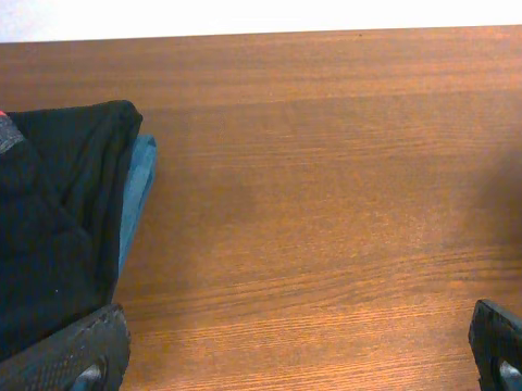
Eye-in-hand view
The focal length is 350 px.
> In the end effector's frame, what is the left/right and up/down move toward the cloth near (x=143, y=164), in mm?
Left: 173 millimeters / down: 65 millimeters
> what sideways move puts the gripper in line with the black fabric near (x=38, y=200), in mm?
Left: 212 millimeters
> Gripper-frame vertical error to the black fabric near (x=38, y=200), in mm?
Down: 55 millimeters
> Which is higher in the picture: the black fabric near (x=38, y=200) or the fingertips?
The black fabric near (x=38, y=200)
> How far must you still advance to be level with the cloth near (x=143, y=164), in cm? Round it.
29 centimeters
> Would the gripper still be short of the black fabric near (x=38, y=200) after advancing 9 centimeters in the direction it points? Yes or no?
Yes
